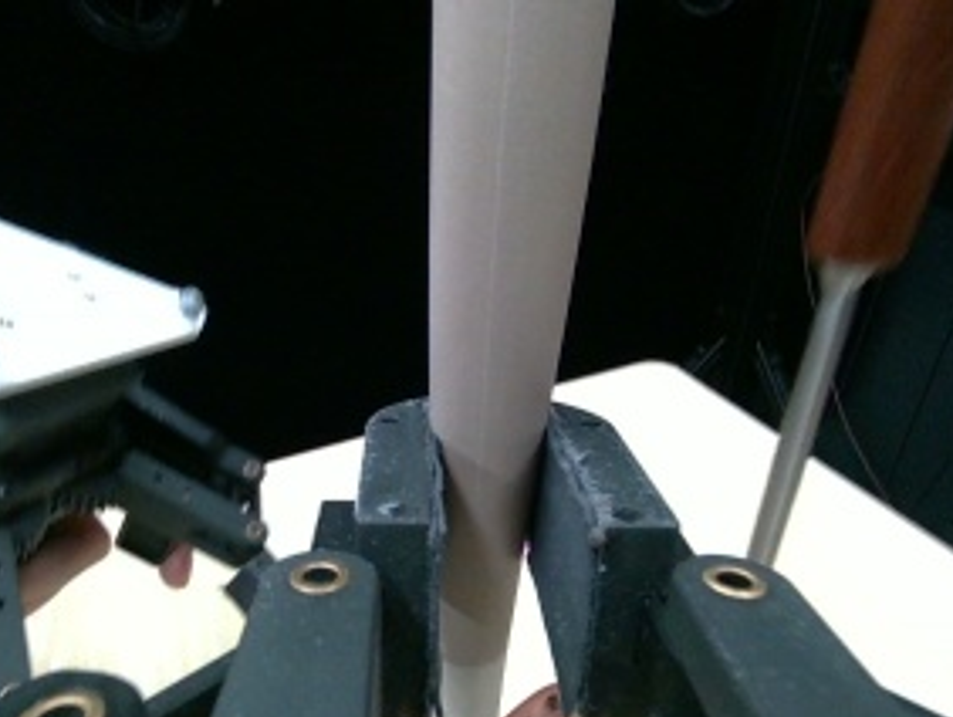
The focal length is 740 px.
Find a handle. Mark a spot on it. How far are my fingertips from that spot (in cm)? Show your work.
Where the fingertips would meet: pixel (469, 448), depth ≈ 11.2 cm
Handle: pixel (903, 133), depth ≈ 12.9 cm
Ahead = object depth − fingertip depth = 12.9 − 11.2 = 1.7 cm
Right of the fingertips ≈ 7.8 cm
Down from the fingertips ≈ -5.5 cm
Distance = √(ahead² + right² + down²) = √(1.7² + 7.8² + (-5.5)²) = 9.7 cm
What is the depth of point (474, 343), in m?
0.082
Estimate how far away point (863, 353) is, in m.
1.338
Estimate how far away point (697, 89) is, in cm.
125.5
